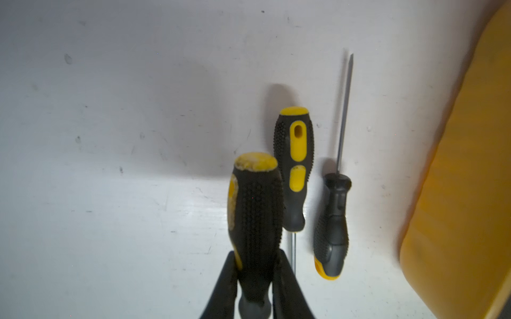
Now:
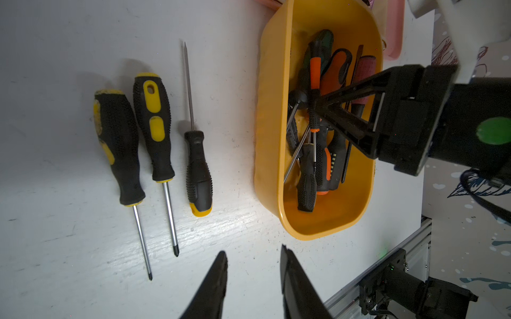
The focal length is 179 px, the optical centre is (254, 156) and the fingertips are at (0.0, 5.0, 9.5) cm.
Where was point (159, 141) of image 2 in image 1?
[297, 191]
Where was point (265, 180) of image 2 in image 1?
[431, 263]
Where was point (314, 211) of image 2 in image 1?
out of view
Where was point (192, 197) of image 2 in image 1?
[321, 257]
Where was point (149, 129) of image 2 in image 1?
[288, 179]
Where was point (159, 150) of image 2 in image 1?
[295, 199]
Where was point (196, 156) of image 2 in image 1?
[336, 210]
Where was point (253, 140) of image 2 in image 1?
[414, 190]
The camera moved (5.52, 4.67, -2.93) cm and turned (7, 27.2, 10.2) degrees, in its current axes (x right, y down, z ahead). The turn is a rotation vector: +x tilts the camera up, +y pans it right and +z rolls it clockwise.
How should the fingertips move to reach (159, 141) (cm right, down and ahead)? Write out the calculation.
Same point in image 1: (297, 191)
Lens distortion: small
Corrected for the turn = (297, 191) rotated by (-7, -27.2, -10.2) degrees = (219, 214)
Parallax in y = 214 - 141 = 73 px
Pixels from centre = 214 - 156 = 58 px
Depth = (focal length × move down - pixels from centre × move ahead) / parallax = (179 × 4.67 - 58 × (-2.93)) / 73 = (835.93 - (-169.94)) / 73 = 1005.87 / 73 = 13.8 cm
Right of the camera = (x - centre x) × depth / focal length = (159 - 254) × 13.8 / 179 = -7.3 cm
Down from the camera = (y - centre y) × depth / focal length = (141 - 156) × 13.8 / 179 = -1.2 cm
Offset = (right, down, depth) - fingertips = (-7.3, -1.2, 13.8) - (0.0, 5.0, 9.5) = (-7.3, -6.2, 4.3) cm
Would the fingertips close on that exact spot? no
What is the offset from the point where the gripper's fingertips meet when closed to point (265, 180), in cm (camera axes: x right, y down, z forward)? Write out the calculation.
Same point in image 1: (431, 263)
Lens distortion: small
Corrected for the turn = (431, 263) rotated by (-7, -27.2, -10.2) degrees = (329, 239)
Parallax in x = 329 - 265 = 64 px
Pixels from centre = 329 - 254 = 75 px
Depth = (focal length × move right - pixels from centre × move ahead) / parallax = (179 × 5.52 - 75 × (-2.93)) / 64 = (988.08 - (-219.75)) / 64 = 1207.83 / 64 = 18.9 cm
Right of the camera ≈ 1.2 cm
Down from the camera ≈ 2.3 cm
Offset = (right, down, depth) - fingertips = (1.2, 2.3, 18.9) - (0.0, 5.0, 9.5) = (1.2, -2.7, 9.4) cm
Would the fingertips close on that exact spot? no
